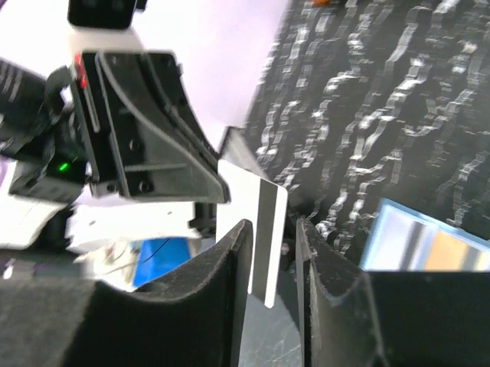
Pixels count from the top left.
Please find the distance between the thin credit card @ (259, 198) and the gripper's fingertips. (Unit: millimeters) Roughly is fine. About 41 mm.
